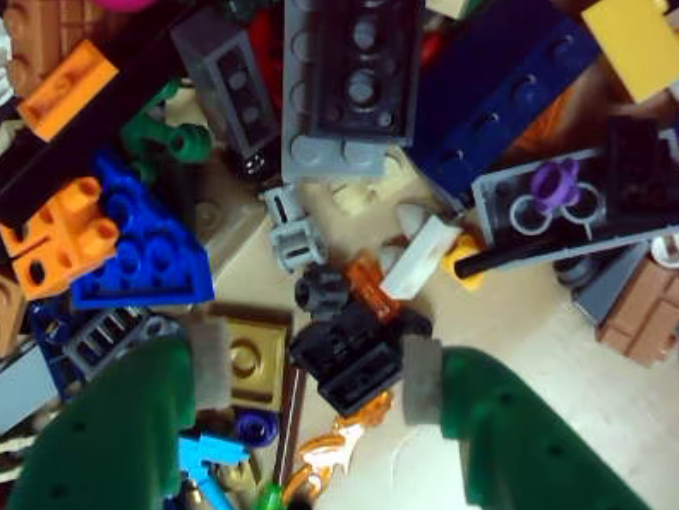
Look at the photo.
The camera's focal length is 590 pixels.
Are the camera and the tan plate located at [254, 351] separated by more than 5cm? Yes
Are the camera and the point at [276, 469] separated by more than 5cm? Yes
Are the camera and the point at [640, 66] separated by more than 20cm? No
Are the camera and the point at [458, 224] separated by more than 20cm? No
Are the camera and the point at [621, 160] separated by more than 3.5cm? Yes
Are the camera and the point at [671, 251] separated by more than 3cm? Yes
